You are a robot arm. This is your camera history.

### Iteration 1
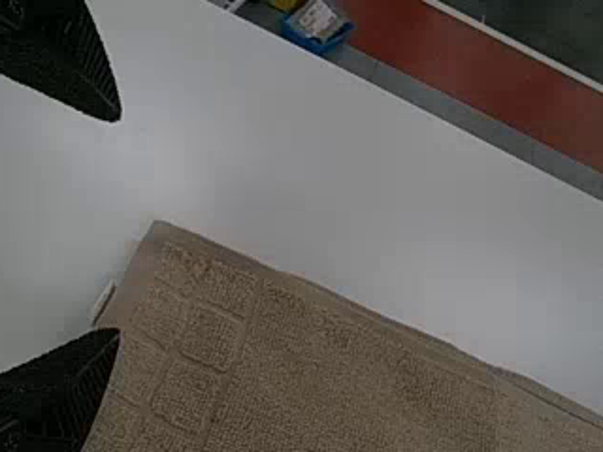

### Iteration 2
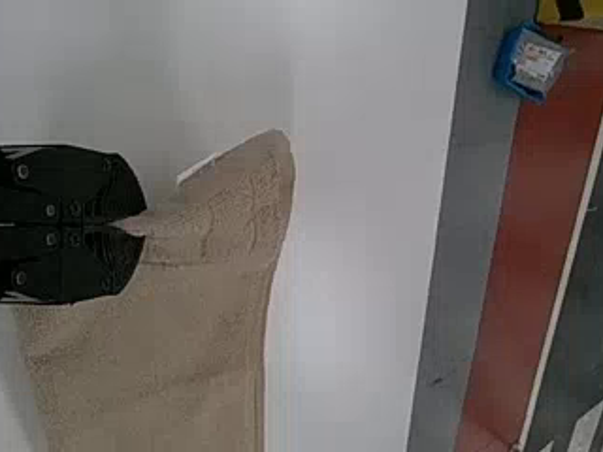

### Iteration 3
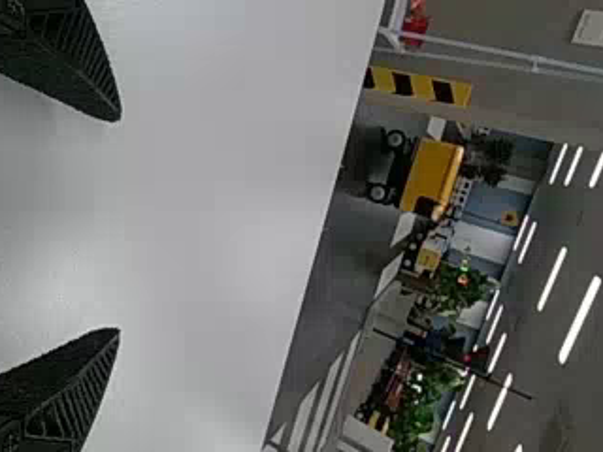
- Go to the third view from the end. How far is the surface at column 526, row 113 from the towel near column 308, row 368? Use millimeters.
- Roughly 2300mm.
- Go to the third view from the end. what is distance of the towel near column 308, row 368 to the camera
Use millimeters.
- Roughly 225mm.
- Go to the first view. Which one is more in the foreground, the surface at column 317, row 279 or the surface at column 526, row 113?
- The surface at column 317, row 279.
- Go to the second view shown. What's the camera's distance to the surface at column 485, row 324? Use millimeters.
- Roughly 2286mm.
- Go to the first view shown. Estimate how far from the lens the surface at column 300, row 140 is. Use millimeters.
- Roughly 317mm.
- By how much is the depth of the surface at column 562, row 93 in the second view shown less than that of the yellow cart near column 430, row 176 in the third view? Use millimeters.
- 1804mm.
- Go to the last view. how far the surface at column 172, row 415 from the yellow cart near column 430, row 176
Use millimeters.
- Roughly 3795mm.
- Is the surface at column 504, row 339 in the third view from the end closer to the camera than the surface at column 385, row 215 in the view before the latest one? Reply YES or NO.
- YES.
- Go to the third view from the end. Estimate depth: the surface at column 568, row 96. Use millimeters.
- Roughly 2348mm.
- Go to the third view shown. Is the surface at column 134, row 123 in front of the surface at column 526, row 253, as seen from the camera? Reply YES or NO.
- YES.
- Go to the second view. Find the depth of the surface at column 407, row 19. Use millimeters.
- Roughly 346mm.
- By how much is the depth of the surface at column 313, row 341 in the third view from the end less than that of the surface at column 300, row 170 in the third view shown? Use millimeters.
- 185mm.
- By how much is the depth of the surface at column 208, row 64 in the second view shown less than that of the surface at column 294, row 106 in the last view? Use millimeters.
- 98mm.
